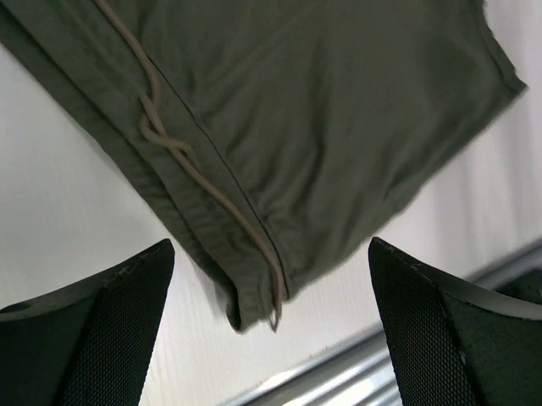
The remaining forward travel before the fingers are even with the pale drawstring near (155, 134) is 3.4 in.
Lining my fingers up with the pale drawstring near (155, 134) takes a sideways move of 2.8 in left.
